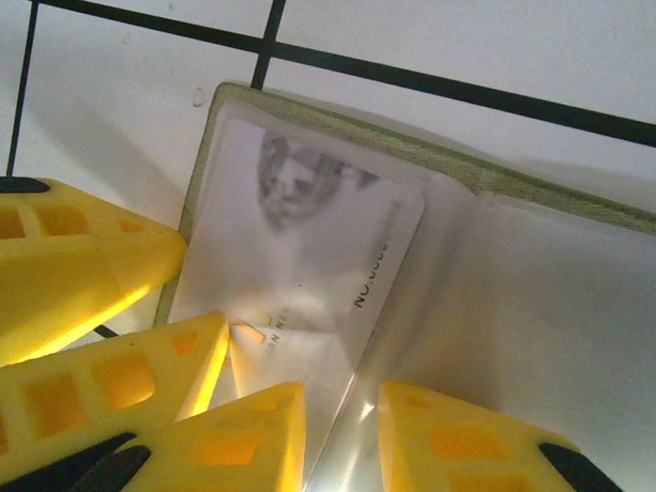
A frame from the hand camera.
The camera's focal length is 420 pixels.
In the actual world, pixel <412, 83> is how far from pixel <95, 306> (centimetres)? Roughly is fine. Roughly 10 centimetres
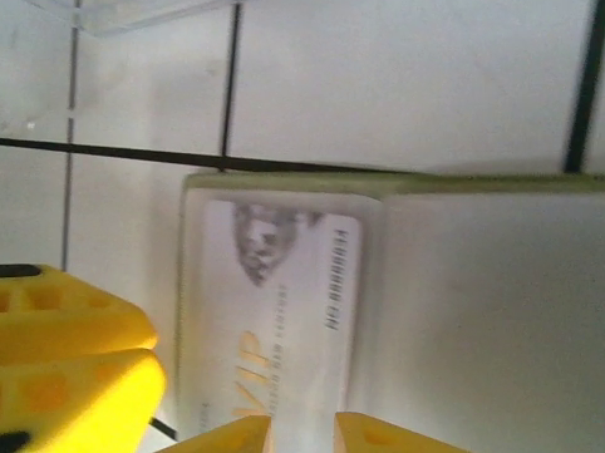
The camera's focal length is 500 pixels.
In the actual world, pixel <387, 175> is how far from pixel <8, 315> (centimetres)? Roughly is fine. Roughly 10 centimetres
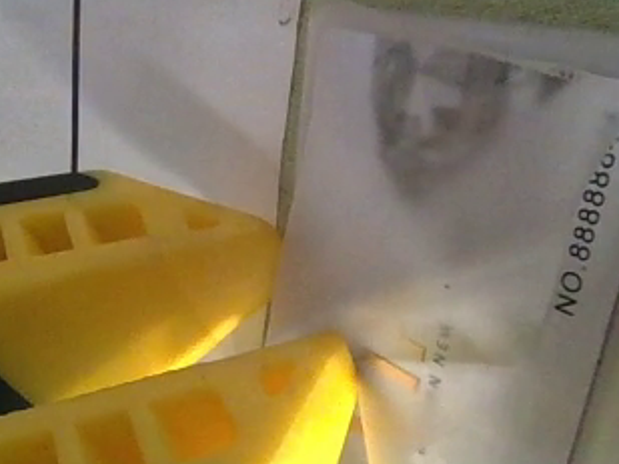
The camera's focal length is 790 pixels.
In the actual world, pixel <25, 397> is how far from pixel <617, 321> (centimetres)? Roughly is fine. Roughly 10 centimetres
